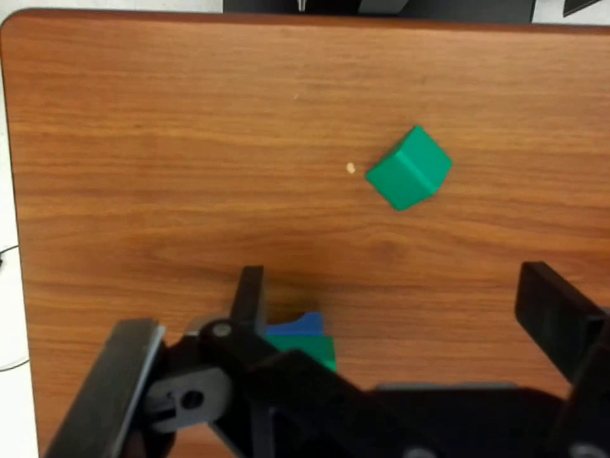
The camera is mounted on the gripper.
Prompt: Depth estimate for point (468,156), please. Reply in plain English.
Response: 25.3cm from the camera.

Prompt: Could you estimate how far point (285,84) is from the camera? Reply in plain English.
Response: I'd say 24.8cm.

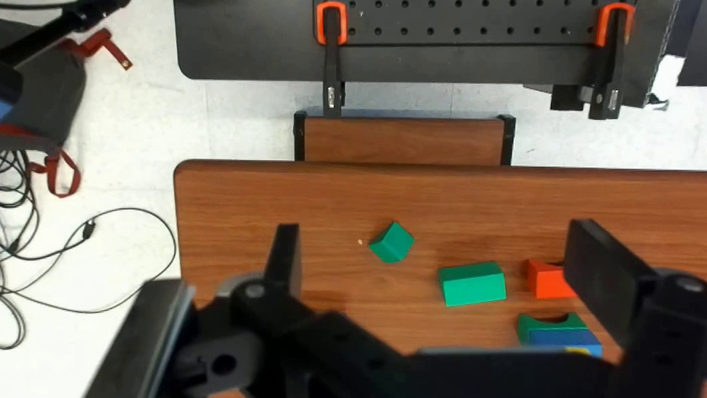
Prompt: Depth estimate for the solid green rectangular block at (472,285), please. Reply in plain English.
Response: 49.9cm from the camera.

Prompt: Could you estimate how far the small green triangular block at (392,242) is from the camera? Reply in plain English.
Response: I'd say 48.8cm.

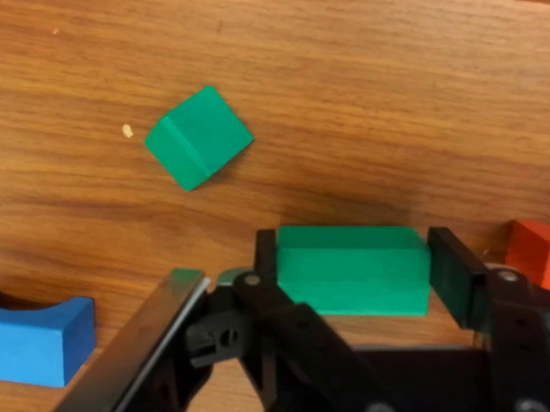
Prompt: Depth estimate for point (504,193), please. Reply in plain English.
Response: 18.1cm from the camera.

Prompt: Could you estimate how far point (465,368) is from the camera? Reply in plain English.
Response: I'd say 8.8cm.

